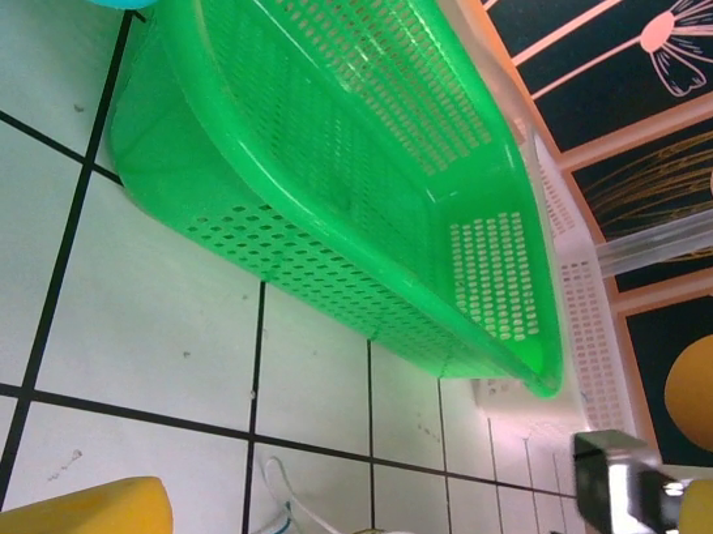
Operator: Along the tool's pointing axis, how far past the tip is the green basket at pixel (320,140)?
Robot: ~32.0 cm
Operator: Compute the lateral displacement of the green basket from the center of the fingertips.
Robot: Left: 7.2 cm
